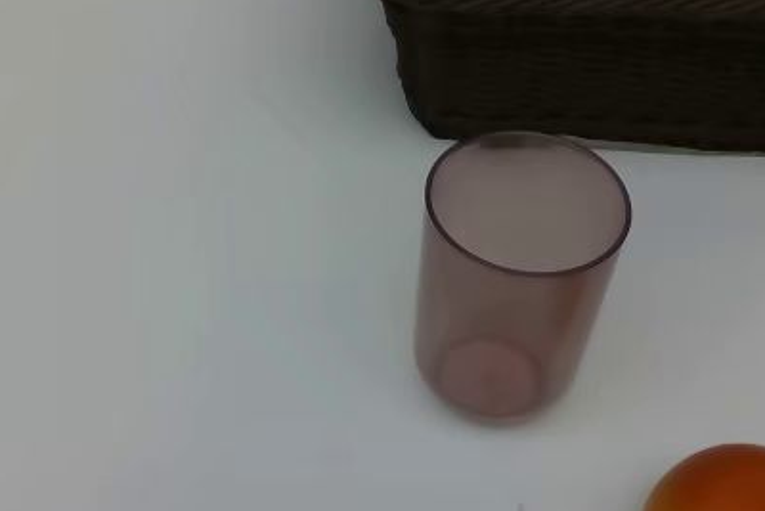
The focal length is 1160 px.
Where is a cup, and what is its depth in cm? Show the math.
Pixel: (524, 207)
Opposite edges: (513, 419), (532, 135)
Span in the image = √((532 - 513)² + (419 - 135)²) = 285 px
True span ≈ 10.9 cm
Depth = focal length × true span / span in the image = 1160 × 10.9 / 285 = 44.4 cm
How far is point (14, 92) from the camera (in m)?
0.57
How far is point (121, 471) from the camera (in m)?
0.44
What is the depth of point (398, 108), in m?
0.58
